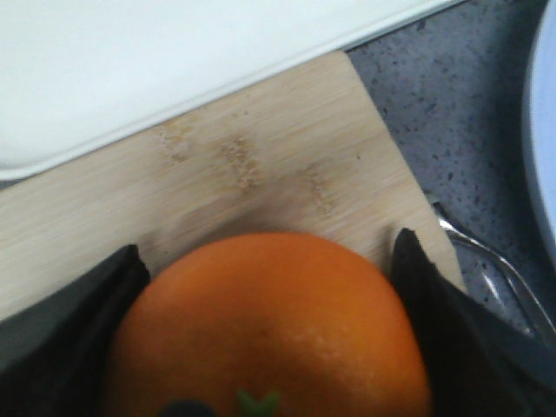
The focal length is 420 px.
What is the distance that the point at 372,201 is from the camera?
0.458 ft

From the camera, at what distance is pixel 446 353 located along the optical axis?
0.290 ft

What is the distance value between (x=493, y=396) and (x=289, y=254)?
0.146 feet

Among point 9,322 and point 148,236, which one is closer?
point 9,322

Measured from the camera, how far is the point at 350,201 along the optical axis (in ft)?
0.457

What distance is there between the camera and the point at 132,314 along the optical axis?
0.092 metres

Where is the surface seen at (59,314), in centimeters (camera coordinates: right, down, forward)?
(-4.0, 2.3, 7.8)

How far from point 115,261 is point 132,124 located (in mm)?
60

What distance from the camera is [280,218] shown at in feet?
0.450

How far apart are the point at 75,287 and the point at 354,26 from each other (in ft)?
0.424

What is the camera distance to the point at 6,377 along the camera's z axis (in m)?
0.062

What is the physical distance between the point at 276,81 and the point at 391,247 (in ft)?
0.222

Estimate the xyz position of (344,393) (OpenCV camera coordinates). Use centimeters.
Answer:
(1.1, 3.5, 7.4)

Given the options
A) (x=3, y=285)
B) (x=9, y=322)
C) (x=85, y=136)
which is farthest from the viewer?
(x=85, y=136)

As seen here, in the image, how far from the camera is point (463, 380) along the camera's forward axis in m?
0.081

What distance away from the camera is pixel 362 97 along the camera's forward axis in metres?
0.147

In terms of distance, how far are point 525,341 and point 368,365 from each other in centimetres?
2.7

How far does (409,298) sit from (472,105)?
3.61 inches

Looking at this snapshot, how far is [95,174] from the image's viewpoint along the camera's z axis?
138 mm

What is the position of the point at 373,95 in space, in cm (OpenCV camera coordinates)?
(3.6, -3.6, 16.5)

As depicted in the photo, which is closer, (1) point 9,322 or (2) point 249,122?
(1) point 9,322

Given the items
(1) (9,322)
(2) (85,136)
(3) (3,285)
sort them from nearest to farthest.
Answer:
(1) (9,322) < (3) (3,285) < (2) (85,136)

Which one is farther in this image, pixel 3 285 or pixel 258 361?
pixel 3 285
